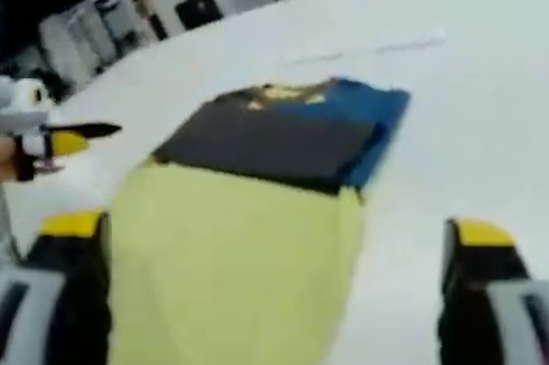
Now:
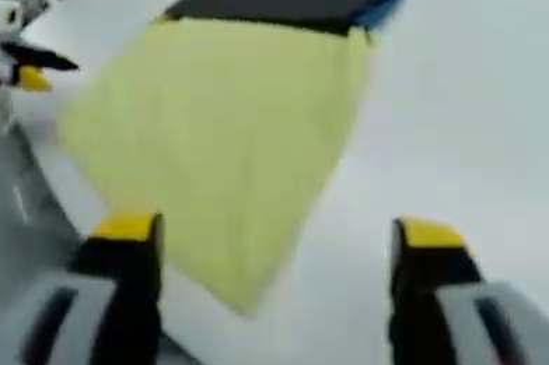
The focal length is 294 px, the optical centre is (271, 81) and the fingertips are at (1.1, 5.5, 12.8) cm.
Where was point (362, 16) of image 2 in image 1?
[352, 171]
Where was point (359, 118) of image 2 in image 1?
[354, 291]
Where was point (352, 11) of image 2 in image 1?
[341, 166]
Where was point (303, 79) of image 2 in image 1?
[293, 255]
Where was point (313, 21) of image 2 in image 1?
[301, 180]
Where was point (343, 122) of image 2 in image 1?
[337, 304]
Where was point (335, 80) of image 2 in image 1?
[327, 256]
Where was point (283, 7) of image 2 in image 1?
[271, 160]
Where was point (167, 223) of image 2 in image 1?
out of view
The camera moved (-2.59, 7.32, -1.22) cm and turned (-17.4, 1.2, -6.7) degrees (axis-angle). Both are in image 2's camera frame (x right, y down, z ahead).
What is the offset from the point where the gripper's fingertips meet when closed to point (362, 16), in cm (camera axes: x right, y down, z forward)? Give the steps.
Match in image 1: (352, 171)
Lens distortion: too large to triangulate
Depth ~ 28.1 cm
Right of the camera ~ 9.1 cm
Down from the camera ~ -6.6 cm
Offset = (right, down, depth) - fingertips = (9.1, -6.6, 28.1) - (1.1, 5.5, 12.8) = (8.0, -12.1, 15.3) cm
Is that point where the fingertips would close? no
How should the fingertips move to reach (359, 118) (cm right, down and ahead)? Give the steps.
Match in image 1: (354, 291)
Lens distortion: too large to triangulate
Depth ~ 20.3 cm
Right of the camera ~ 6.3 cm
Down from the camera ~ 2.6 cm
Offset = (right, down, depth) - fingertips = (6.3, 2.6, 20.3) - (1.1, 5.5, 12.8) = (5.2, -2.9, 7.5) cm
Is that point where the fingertips would close? no
